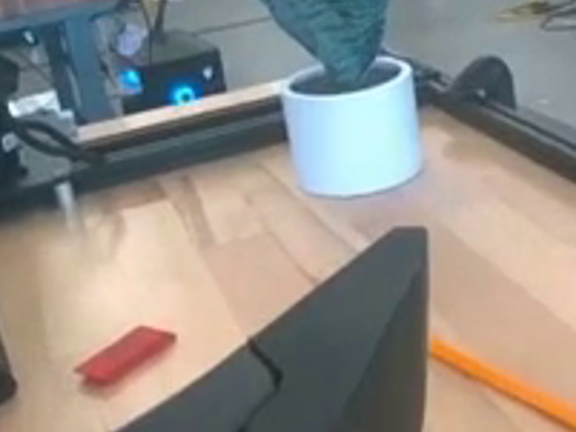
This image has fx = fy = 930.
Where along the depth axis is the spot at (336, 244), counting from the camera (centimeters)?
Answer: ~60.7 centimeters.
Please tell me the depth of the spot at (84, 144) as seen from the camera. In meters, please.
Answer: ~0.829 meters.
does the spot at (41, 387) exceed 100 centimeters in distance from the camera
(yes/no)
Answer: No.
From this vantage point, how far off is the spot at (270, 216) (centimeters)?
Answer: ~66.6 centimeters.
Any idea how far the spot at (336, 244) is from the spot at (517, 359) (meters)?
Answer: ~0.185 meters.
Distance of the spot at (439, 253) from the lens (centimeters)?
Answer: ~56.6 centimeters.
